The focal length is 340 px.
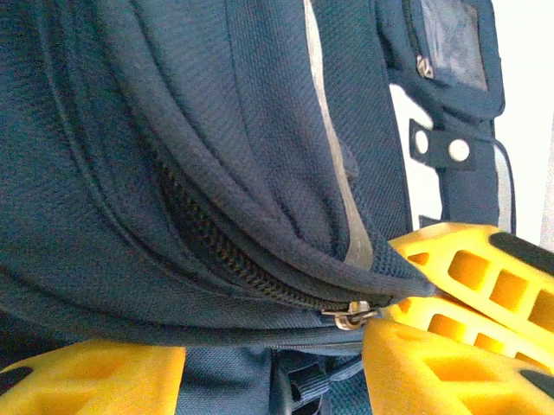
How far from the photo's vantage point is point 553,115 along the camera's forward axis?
593 mm

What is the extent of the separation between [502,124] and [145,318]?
1.788ft

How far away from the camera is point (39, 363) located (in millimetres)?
66

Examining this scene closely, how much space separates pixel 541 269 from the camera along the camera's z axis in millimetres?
99

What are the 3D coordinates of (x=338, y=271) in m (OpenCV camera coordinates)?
(0.015, 0.014, 0.075)

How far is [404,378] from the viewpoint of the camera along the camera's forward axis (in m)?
0.067

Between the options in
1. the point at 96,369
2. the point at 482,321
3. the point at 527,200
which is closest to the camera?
the point at 96,369

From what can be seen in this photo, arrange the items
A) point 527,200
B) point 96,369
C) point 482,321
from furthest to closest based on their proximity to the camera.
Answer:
point 527,200 → point 482,321 → point 96,369

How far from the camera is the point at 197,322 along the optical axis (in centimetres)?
8.2

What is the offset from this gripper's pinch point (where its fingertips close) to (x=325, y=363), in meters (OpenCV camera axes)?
(0.026, 0.042, 0.074)

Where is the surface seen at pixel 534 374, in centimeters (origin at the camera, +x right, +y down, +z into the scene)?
(4.9, 3.1, 6.3)

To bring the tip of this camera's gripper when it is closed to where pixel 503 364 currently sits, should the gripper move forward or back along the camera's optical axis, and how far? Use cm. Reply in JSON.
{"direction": "back", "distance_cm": 2.7}

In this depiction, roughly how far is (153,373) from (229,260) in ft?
0.093

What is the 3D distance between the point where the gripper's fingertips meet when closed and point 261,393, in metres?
0.071

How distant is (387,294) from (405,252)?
0.109ft

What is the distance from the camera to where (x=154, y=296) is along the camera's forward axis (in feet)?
0.252

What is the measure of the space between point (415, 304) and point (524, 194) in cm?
54.0

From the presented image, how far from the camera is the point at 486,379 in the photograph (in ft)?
0.210

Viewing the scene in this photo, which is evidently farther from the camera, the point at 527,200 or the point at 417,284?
the point at 527,200

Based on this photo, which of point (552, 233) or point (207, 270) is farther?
point (552, 233)

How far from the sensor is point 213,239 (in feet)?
0.236

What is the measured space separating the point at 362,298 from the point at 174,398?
54 mm

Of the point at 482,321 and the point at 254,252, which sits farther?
the point at 482,321

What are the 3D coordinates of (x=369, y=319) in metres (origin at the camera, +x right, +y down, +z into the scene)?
(0.026, 0.029, 0.089)

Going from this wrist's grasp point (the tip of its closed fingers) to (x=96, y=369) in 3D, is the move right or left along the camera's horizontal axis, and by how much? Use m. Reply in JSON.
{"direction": "left", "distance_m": 0.038}

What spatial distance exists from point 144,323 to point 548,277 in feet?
0.368

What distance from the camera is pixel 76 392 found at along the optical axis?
5.9 centimetres
